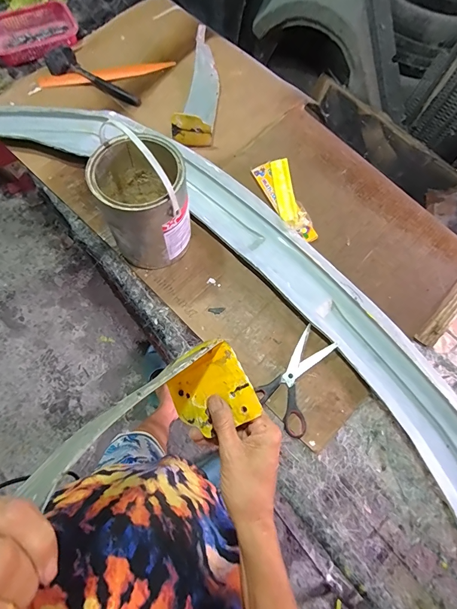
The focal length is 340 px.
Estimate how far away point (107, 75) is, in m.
0.90
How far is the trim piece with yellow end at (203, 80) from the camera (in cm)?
85.5
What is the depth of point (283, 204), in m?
0.76
